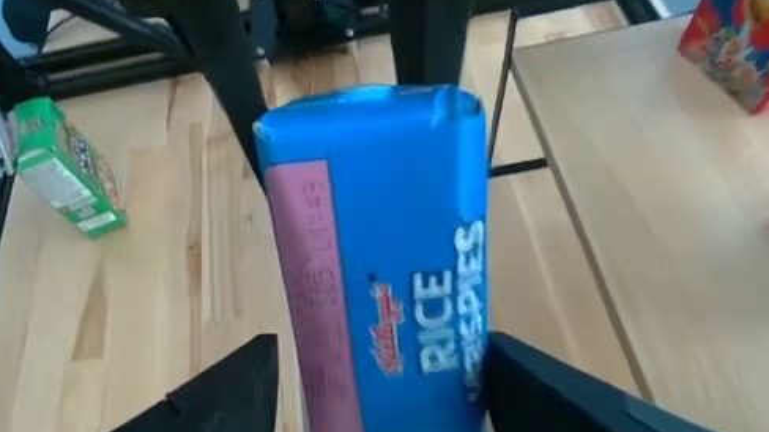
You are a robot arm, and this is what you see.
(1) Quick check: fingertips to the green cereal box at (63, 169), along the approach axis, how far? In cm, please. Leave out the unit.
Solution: 35.1
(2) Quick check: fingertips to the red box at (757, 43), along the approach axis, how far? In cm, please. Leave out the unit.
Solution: 22.9
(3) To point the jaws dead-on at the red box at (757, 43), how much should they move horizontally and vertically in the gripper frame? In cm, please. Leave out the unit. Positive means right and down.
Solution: [+23.5, -7.3]
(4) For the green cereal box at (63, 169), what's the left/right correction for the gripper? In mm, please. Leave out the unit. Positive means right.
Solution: -253
